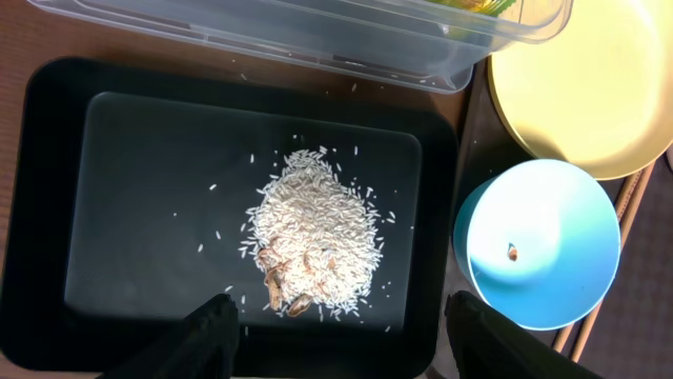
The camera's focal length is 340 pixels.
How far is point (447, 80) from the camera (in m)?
0.273
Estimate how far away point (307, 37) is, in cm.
23.4
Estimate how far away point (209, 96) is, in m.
0.237
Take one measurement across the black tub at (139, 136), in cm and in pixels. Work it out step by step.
Physical span: about 27.2 cm
Edge pixels: (13, 208), (444, 262)
Span in the image = sqrt((444 - 13)^2 + (262 - 208)^2) = 434 px
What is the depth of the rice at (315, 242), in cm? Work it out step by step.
Physical span: about 11.1 cm
Edge pixels: (264, 189), (364, 293)
Span in the image = sqrt((364 - 264)^2 + (293 - 189)^2) = 144 px
Distance from the camera = focal length * physical span / span in the image = 340 * 11.1 / 144 = 26.2 cm
